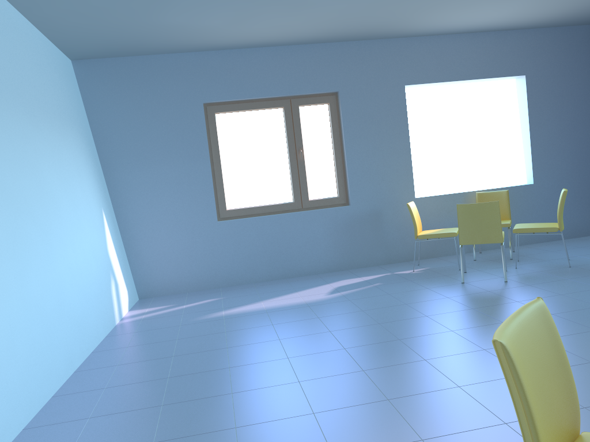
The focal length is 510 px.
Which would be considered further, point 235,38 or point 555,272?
point 235,38

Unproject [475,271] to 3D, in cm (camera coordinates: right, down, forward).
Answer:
(173, 49, 489)

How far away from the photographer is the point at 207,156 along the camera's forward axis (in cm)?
540

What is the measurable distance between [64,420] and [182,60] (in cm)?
384

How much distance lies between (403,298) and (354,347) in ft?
3.87

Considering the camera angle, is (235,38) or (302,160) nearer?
(235,38)

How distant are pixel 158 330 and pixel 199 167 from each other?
1.97 m

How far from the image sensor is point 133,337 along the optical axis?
3912 mm

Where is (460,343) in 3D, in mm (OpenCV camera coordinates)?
(969, 719, 2999)

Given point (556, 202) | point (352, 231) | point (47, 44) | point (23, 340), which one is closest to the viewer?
point (23, 340)

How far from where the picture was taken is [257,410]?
2400 mm

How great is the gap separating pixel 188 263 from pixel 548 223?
3.65 m

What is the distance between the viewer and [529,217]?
6.04m

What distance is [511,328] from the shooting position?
1.08m

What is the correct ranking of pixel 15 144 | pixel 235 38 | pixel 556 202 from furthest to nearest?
pixel 556 202 > pixel 235 38 > pixel 15 144

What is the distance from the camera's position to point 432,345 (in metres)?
3.01

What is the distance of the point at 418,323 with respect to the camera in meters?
3.47

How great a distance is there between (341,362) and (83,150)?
3.14 m

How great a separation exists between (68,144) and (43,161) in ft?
2.71

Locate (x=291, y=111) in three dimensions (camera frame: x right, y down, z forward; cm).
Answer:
(-4, -119, 557)

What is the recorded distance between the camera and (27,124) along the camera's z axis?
3.25 m

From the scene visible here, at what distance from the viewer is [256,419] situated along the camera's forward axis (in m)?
2.31

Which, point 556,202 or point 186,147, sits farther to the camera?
point 556,202
